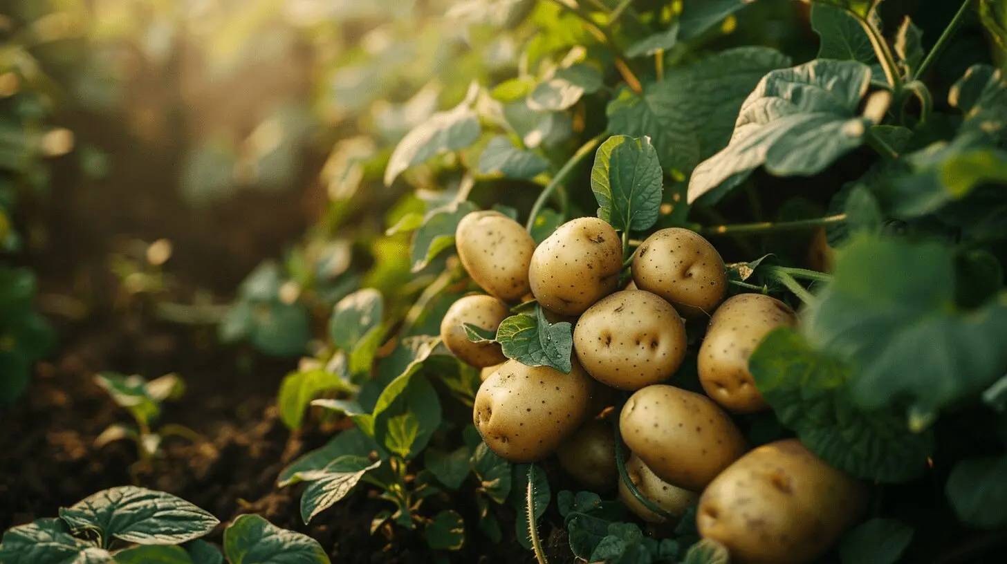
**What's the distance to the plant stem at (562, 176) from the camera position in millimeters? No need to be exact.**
540 mm

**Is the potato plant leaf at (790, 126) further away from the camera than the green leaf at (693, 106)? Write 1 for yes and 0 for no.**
0

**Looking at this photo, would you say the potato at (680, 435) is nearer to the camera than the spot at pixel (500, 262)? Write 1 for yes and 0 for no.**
1

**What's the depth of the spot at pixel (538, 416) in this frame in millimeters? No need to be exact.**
458 mm

